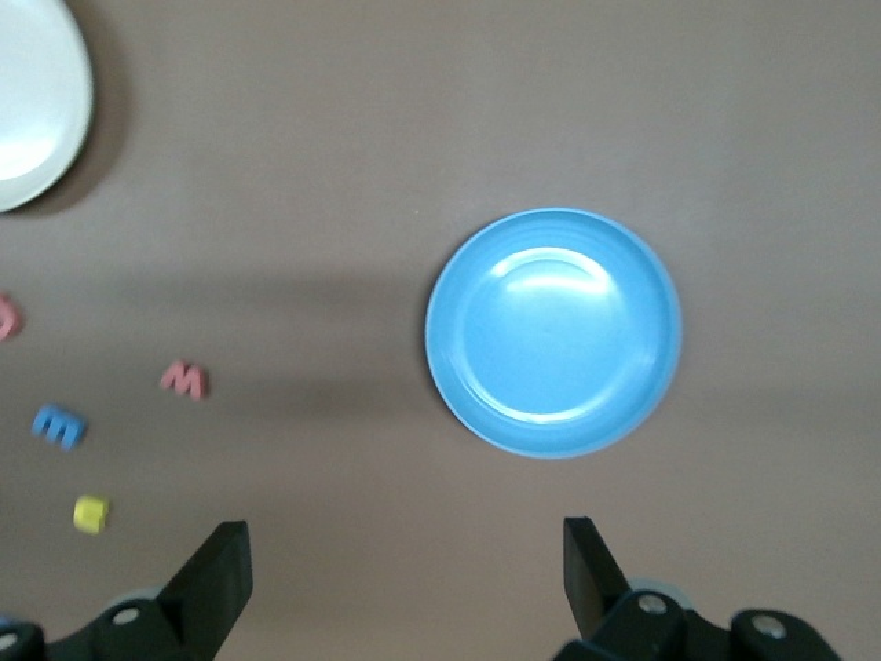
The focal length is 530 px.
Query: camera image wise should i go up or down to be aiming at the blue plate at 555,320
Result: Up
Query: What's the horizontal offset of the blue plate from the tool tip in this view, in cm?
Result: Right: 10.4 cm
Query: Please say distance from gripper finger tip until the pink w-shaped letter at 187,379. Report lengths in cm.
Result: 35.0 cm
Query: How far forward until the jaws are level with the blue plate, in cm?
Result: 27.5 cm
